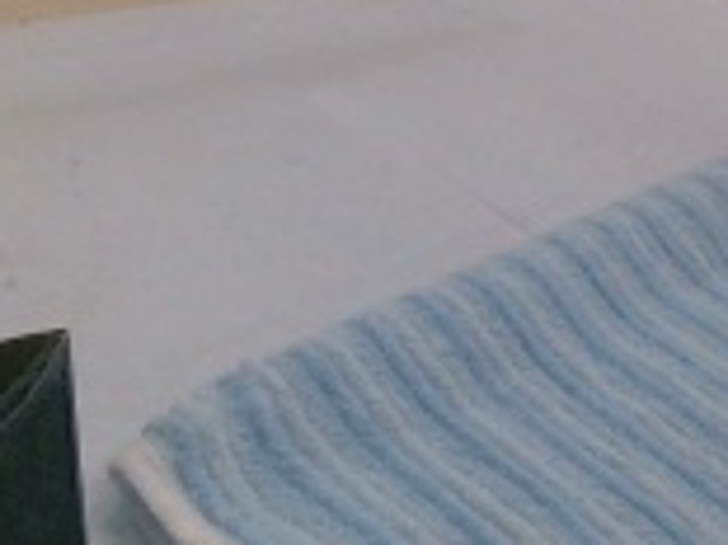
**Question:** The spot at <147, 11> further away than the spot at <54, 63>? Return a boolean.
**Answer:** True

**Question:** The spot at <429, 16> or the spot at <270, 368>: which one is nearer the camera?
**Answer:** spot at <270, 368>

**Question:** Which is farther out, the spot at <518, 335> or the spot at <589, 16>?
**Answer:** spot at <589, 16>

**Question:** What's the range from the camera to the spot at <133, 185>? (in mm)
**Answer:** 293

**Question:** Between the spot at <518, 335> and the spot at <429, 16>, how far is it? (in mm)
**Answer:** 237

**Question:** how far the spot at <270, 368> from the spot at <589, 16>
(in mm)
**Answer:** 351

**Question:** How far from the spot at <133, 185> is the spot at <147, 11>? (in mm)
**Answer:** 132

